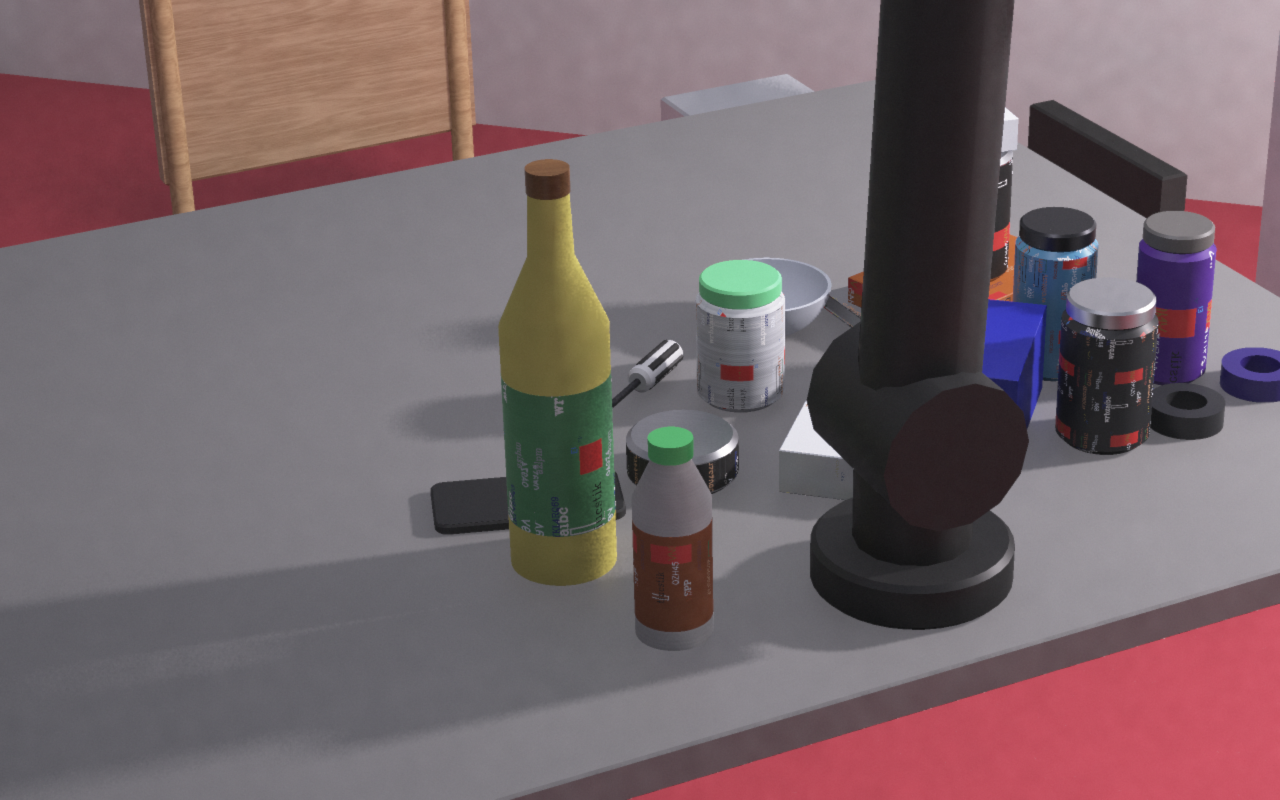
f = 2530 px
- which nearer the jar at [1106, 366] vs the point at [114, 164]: the jar at [1106, 366]
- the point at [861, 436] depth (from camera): 1.7 m
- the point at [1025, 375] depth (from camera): 1.9 m
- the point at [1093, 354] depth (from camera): 1.9 m
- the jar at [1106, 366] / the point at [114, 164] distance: 3.1 m
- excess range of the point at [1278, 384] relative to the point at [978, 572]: 0.3 m
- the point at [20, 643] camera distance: 1.7 m
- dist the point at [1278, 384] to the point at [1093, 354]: 0.2 m
